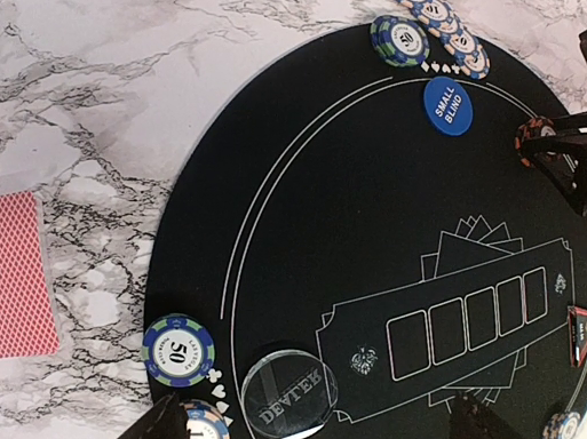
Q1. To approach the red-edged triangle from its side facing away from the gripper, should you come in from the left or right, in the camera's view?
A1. right

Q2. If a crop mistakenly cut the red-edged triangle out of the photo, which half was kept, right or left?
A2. left

